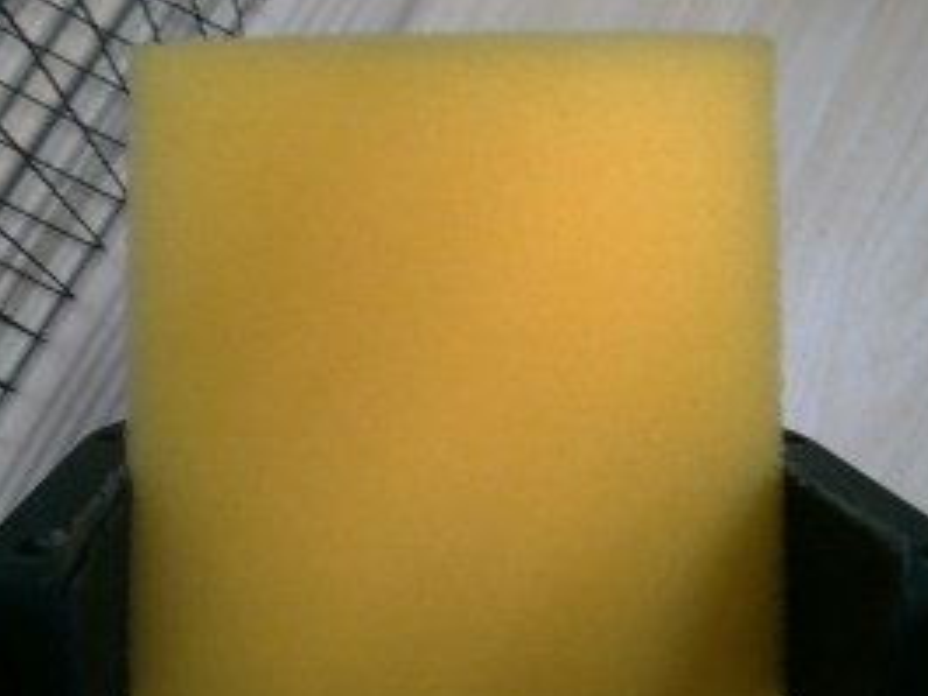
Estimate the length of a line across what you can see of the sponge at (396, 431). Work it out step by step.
Real size ~ 6.4 cm
Opposite edges: (131, 431), (779, 431)
Apparent size = 779 - 131 = 648 px
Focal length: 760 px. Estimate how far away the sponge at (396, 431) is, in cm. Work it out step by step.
Distance from the camera = focal length * real size / apparent size = 760 * 6.4 / 648 = 7.5 cm
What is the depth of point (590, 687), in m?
0.072
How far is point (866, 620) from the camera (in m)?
0.067
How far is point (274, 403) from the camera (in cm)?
7.2
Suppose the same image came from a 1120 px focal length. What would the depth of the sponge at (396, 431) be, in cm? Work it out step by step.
Distance from the camera = focal length * real size / apparent size = 1120 * 6.4 / 648 = 11.1 cm
